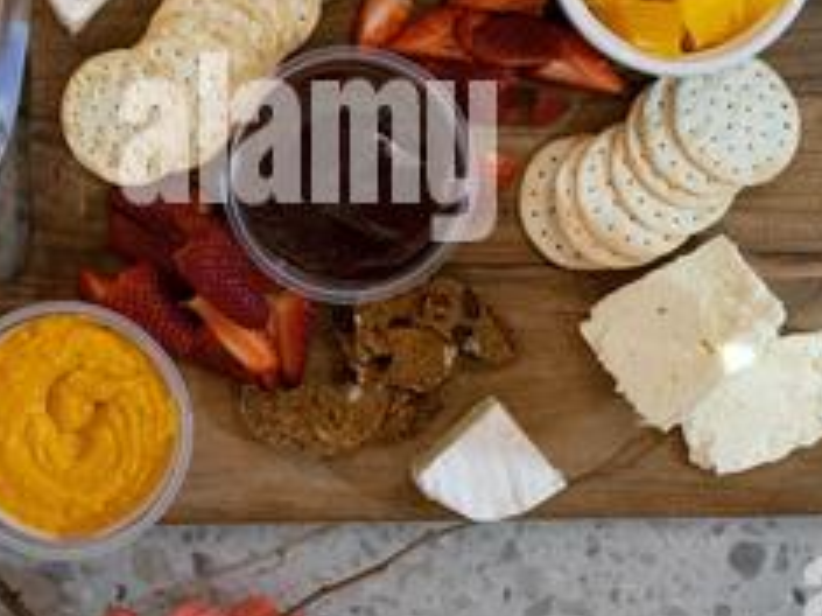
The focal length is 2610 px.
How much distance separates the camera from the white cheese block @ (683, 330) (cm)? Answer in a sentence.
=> I'd estimate 104.7 centimeters.
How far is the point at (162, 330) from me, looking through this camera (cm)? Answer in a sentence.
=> That's 104.8 centimeters.
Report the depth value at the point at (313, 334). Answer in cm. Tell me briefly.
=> Estimated at 106.7 centimeters.
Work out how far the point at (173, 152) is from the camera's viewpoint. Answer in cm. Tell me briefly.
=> 104.0 centimeters or so.
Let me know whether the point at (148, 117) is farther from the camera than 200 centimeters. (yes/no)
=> No.
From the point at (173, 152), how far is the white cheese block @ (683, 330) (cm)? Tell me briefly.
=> About 21.7 centimeters.
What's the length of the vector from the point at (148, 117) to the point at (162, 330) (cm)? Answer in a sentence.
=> It comes to 8.7 centimeters.
